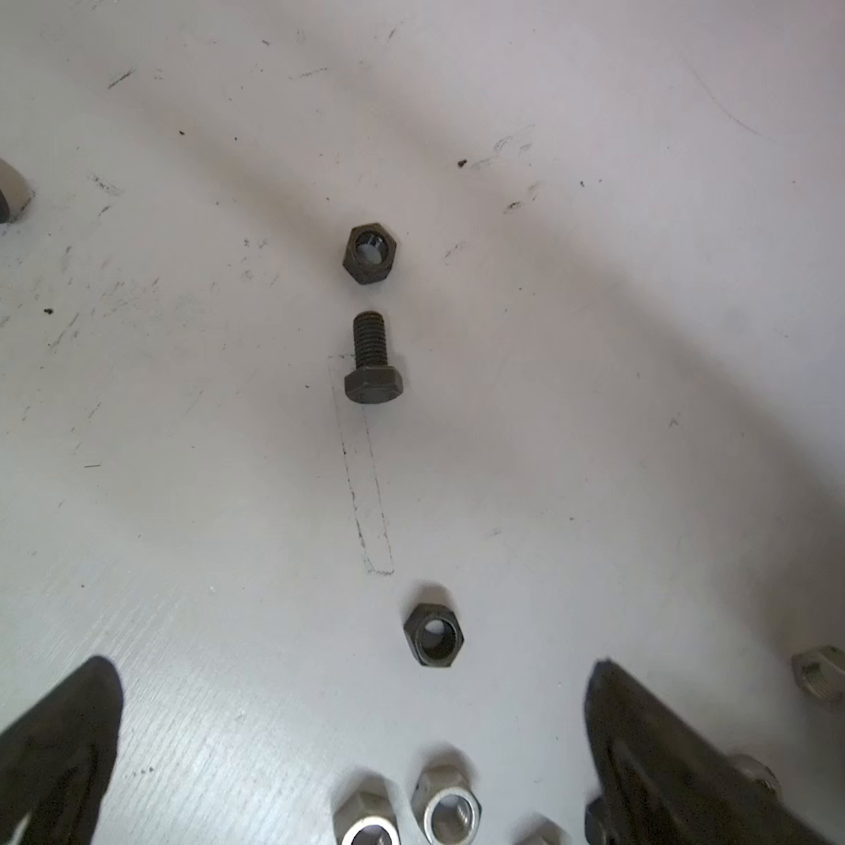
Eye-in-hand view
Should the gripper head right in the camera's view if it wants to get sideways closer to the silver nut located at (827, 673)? Yes
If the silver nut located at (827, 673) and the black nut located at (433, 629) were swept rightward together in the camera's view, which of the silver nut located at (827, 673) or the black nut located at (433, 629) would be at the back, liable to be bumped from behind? The black nut
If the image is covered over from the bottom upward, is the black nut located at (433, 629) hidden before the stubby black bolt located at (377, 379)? Yes
